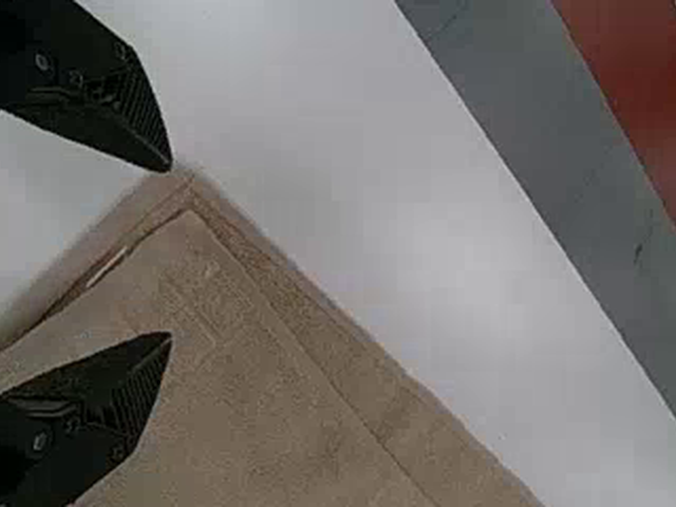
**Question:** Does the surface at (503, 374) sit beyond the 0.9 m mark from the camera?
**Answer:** no

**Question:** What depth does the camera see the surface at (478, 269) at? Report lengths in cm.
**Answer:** around 37 cm

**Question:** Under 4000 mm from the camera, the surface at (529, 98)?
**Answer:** yes

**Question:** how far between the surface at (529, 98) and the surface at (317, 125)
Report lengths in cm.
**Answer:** around 157 cm

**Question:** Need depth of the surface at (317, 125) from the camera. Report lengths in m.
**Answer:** around 0.31 m

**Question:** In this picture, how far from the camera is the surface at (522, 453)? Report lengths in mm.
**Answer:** around 391 mm

